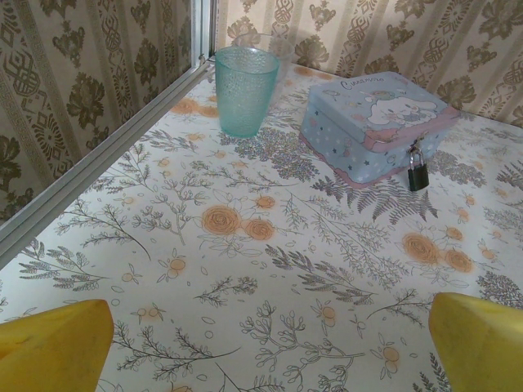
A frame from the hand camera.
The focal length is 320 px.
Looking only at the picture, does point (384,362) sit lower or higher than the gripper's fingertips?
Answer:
lower
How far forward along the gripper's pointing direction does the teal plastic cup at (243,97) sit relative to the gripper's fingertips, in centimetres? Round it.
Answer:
32
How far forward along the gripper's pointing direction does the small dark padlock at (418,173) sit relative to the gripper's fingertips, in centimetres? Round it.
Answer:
30
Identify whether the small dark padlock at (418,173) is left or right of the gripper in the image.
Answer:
right
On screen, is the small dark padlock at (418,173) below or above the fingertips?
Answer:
above
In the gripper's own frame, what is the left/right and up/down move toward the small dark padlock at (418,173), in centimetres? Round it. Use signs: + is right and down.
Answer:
(19, 8)
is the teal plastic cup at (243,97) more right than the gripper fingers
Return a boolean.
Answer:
false
